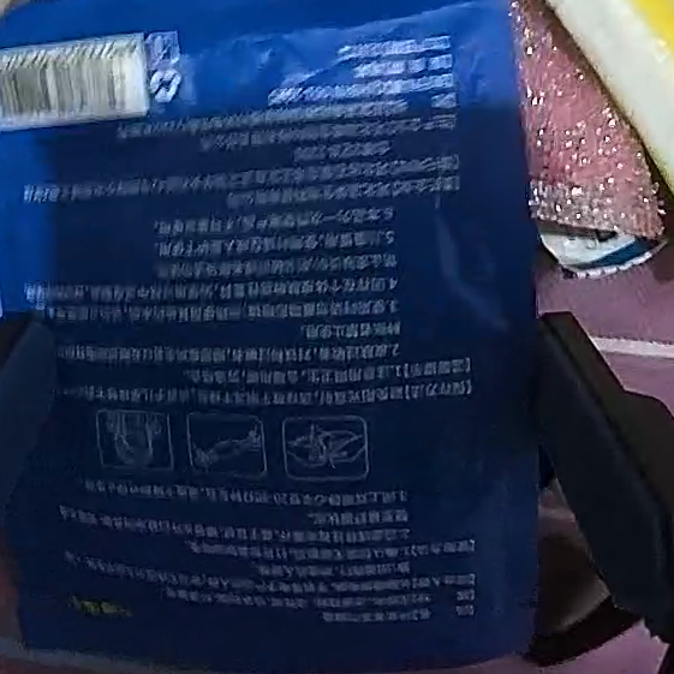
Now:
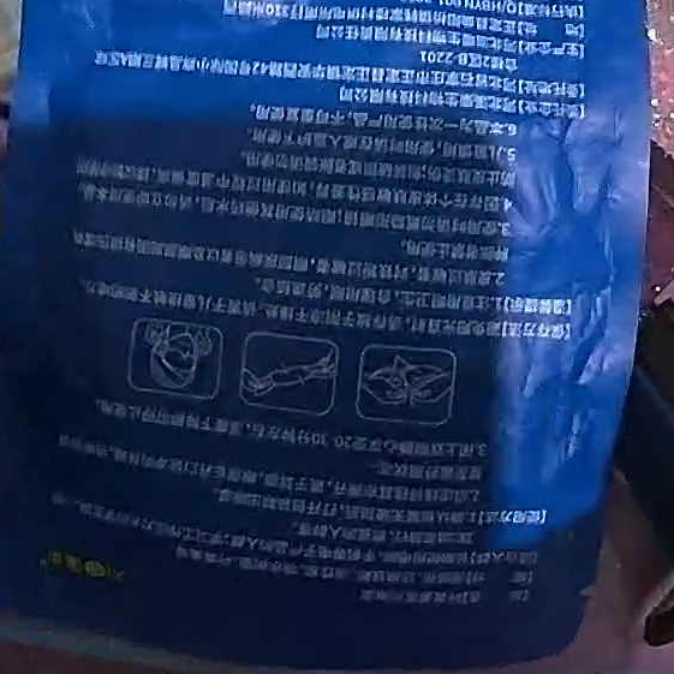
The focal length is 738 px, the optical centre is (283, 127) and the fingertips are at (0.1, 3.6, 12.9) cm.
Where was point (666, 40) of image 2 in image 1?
[539, 81]
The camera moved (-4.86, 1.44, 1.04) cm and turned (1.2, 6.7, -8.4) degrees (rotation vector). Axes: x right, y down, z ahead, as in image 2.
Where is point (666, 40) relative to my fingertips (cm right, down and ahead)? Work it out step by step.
In image 1: (539, 81)
Lens distortion: too large to triangulate
Depth ~ 13.1 cm
Right of the camera ~ 7.6 cm
Down from the camera ~ -1.7 cm
Offset = (right, down, depth) - fingertips = (7.6, -1.7, 13.1) - (0.1, 3.6, 12.9) = (7.5, -5.3, 0.2) cm
Would closing now pinch that exact spot? no
